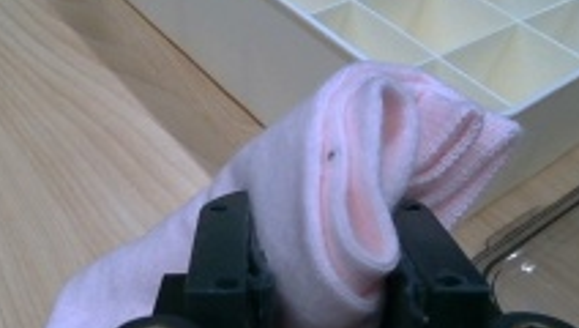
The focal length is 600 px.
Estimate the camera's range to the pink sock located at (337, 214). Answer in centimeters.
~8.2 cm

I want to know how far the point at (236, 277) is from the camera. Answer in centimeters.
~7.2 cm

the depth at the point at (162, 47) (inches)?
~13.4 in

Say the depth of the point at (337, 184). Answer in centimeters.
~8.5 cm

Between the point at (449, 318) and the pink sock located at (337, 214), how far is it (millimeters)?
~21 mm

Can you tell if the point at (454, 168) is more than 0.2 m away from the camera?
No

